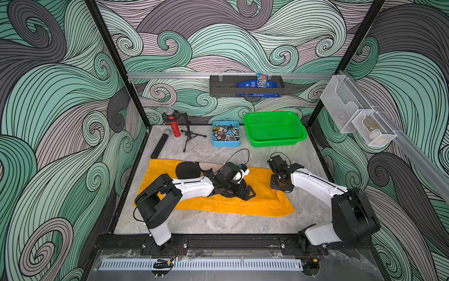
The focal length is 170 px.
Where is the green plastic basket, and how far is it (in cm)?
(276, 129), 119.7 cm
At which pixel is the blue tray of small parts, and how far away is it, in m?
(226, 134), 1.173 m
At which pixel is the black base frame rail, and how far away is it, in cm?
(288, 243), 73.3 cm
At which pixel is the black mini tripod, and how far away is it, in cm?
(189, 134), 109.3 cm
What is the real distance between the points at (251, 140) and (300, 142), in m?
0.355
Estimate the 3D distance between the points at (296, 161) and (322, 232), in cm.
52.8
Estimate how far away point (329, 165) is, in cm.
106.1
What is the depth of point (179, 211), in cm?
85.0
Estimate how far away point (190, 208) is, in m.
0.851
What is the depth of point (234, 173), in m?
0.708
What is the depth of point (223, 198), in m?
0.881
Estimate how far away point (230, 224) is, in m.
0.808
